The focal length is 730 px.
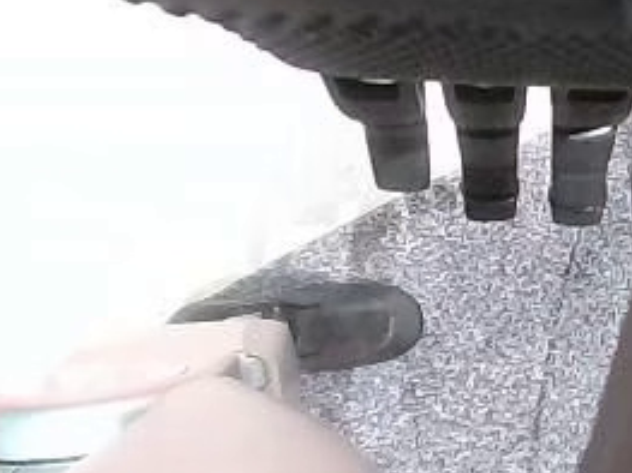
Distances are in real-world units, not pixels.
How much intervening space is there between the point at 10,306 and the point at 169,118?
18.1 cm

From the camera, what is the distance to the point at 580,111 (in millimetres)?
144

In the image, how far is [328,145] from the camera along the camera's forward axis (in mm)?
641

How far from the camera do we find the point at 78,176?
637 millimetres

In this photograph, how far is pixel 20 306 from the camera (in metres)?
0.629

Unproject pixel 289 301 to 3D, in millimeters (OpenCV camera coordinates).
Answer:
(-18, 51, 604)

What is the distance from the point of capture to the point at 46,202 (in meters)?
0.636

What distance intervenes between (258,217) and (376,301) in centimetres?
11.7

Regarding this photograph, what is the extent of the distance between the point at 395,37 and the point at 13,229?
602 mm

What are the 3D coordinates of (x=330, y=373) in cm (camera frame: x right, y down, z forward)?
(1.3, 11.2, 61.7)

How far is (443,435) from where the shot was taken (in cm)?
60.6

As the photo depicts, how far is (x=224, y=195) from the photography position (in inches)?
25.03

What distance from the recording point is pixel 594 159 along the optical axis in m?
0.166

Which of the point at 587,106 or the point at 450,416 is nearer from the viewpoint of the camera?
the point at 587,106

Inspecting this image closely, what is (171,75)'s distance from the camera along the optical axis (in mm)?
647

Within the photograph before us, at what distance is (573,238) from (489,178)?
1.533 ft

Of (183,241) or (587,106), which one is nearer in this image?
(587,106)

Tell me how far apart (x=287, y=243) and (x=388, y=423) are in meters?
0.171

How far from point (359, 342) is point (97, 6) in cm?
33.4

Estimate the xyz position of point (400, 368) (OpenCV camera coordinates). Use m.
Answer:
(0.069, 0.111, 0.616)
